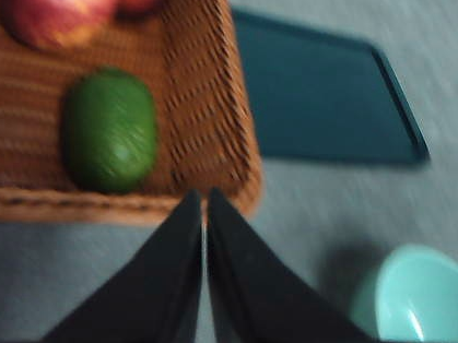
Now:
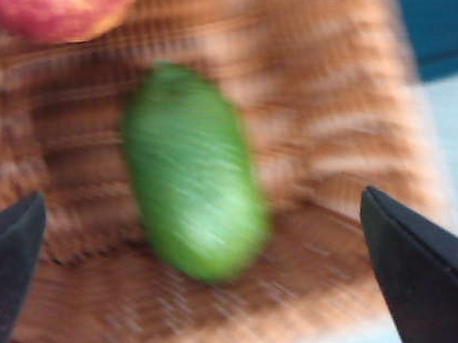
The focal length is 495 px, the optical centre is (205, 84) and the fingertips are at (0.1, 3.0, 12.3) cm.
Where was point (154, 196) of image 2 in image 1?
[86, 134]
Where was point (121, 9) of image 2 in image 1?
[93, 30]
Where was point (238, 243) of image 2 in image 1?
[137, 166]
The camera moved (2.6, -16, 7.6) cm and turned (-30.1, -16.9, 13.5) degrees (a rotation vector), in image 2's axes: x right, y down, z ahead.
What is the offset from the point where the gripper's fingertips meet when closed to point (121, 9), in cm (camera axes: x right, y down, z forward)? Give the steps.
Match in image 1: (93, 30)
Lens distortion: small
With the camera's turn undone = (93, 30) rotated by (30.1, 16.9, -13.5) degrees = (189, -255)
Parallax in y = -255 - 9 = -264 px
Pixels from centre = -255 - 84 = -339 px
Depth = (focal length * move down - pixels from centre * move ahead) / parallax = (495 * (-16) - (-339) * 7.6) / (-264) = (-7920 - (-2576.4)) / (-264) = -5343.6 / (-264) = 20.2 cm
Right of the camera = (x - centre x) * depth / focal length = (121 - 205) * 20.2 / 495 = -3.4 cm
Down from the camera = (y - centre y) * depth / focal length = (9 - 84) * 20.2 / 495 = -3.1 cm
From the fingertips = (right, down, depth) - fingertips = (-3.4, -3.1, 20.2) - (0.1, 3.0, 12.3) = (-3.5, -6.1, 7.9) cm
Between the fingers? no
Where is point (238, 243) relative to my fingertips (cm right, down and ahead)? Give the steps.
Match in image 1: (137, 166)
Lens distortion: small
With the camera's turn undone = (137, 166) rotated by (30.1, 16.9, -13.5) degrees = (276, -106)
Parallax in y = -106 - 243 = -349 px
Pixels from centre = -106 - 84 = -190 px
Depth = (focal length * move down - pixels from centre * move ahead) / parallax = (495 * (-16) - (-190) * 7.6) / (-349) = (-7920 - (-1444)) / (-349) = -6476 / (-349) = 18.6 cm
Right of the camera = (x - centre x) * depth / focal length = (238 - 205) * 18.6 / 495 = 1.2 cm
Down from the camera = (y - centre y) * depth / focal length = (243 - 84) * 18.6 / 495 = 6.0 cm
From the fingertips = (right, down, depth) - fingertips = (1.2, 6.0, 18.6) - (0.1, 3.0, 12.3) = (1.1, 3.0, 6.3) cm
Between the fingers? no
